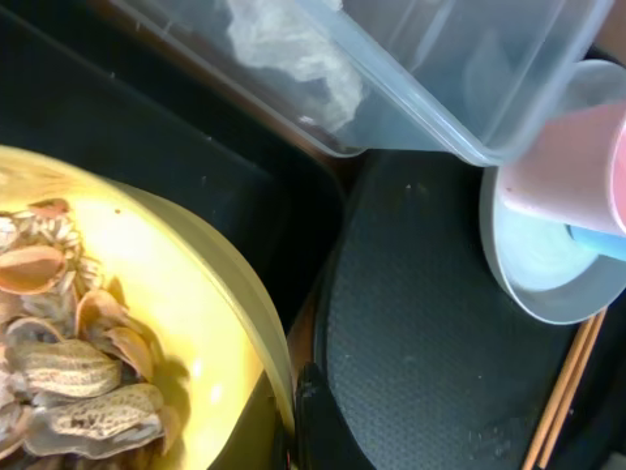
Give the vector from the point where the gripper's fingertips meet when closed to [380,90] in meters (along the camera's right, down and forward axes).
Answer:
(0.026, -0.080, 0.042)

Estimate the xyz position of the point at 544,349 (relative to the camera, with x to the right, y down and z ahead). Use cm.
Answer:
(18.7, 9.2, 34.7)

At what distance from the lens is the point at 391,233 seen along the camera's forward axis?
10.34 inches

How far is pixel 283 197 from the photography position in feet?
0.751

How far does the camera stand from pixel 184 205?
20.5 centimetres

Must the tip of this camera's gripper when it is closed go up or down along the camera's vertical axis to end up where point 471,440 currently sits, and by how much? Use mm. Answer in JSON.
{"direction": "down", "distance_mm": 121}

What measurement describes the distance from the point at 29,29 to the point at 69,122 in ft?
0.127

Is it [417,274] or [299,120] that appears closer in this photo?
[299,120]

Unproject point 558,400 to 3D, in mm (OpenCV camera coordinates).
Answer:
(204, 138, 357)

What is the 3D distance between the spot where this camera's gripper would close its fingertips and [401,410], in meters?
0.216

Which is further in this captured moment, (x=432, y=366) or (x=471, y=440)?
(x=471, y=440)

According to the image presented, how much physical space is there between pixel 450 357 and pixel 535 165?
14.0 centimetres

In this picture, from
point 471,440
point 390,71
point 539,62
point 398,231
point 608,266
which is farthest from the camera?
point 608,266

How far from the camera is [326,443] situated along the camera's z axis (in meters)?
0.061

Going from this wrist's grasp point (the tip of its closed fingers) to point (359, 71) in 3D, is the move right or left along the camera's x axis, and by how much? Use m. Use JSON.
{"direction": "right", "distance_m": 0.019}

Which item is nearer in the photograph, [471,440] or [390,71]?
[390,71]

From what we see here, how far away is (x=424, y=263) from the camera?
0.912 feet

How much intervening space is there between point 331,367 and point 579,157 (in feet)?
0.580

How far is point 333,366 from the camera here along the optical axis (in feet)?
0.835

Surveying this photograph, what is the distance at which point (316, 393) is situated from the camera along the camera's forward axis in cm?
7.7

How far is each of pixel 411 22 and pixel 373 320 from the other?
179 millimetres

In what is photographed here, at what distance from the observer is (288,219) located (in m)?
0.231

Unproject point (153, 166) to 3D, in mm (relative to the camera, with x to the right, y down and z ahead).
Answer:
(-76, -32, 197)

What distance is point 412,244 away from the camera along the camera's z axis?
10.69 inches

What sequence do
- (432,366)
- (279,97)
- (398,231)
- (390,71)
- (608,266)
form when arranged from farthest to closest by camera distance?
(608,266) → (432,366) → (398,231) → (279,97) → (390,71)

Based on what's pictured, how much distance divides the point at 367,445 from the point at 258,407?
0.769 feet

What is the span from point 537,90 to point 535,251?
0.629 feet
